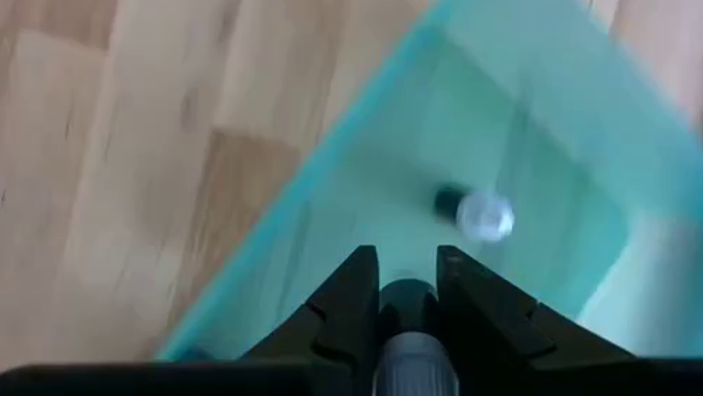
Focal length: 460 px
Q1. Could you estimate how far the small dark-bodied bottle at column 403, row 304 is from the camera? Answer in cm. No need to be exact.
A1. 9 cm.

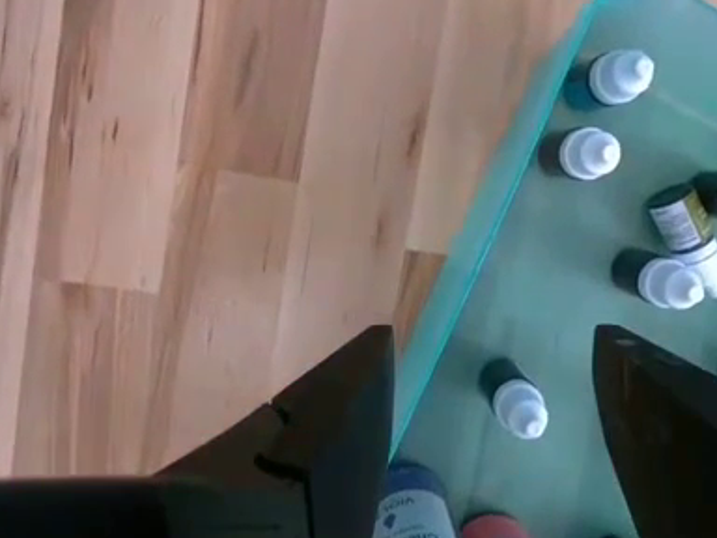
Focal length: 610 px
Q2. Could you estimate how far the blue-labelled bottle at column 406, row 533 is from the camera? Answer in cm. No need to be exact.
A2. 21 cm.

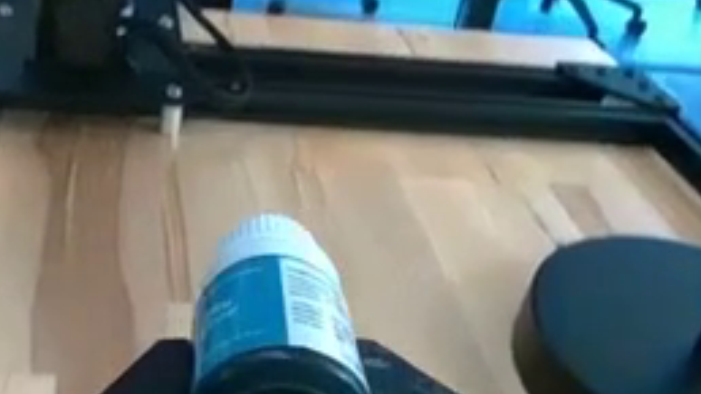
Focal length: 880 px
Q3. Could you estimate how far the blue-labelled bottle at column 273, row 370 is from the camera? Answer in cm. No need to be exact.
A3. 9 cm.

